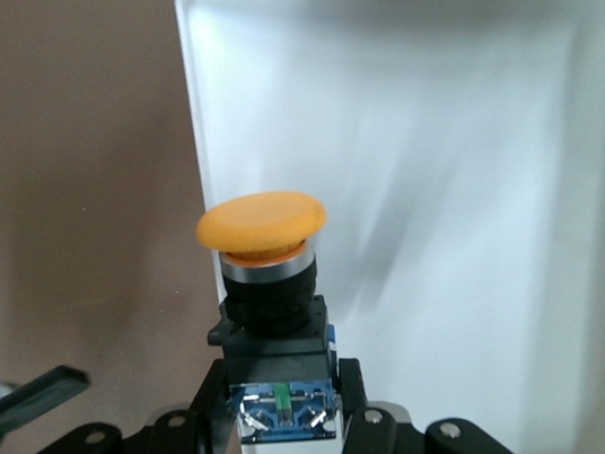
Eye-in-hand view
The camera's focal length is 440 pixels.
the yellow cap at pixel 263,223-to-spot at 132,391 depth gap:
32.1 centimetres
camera depth of the spot at 345,339:
26.6 centimetres
3D distance between the yellow cap at pixel 263,223 and the spot at 345,339:
15.7 centimetres
camera range to the spot at 483,83:
22.2 centimetres
nearer item, the spot at 275,279 vs the spot at 405,368:
the spot at 275,279
farther of the spot at 429,251 and the spot at 391,442:
the spot at 429,251
range the spot at 275,279 to the spot at 405,368:
18.4 centimetres
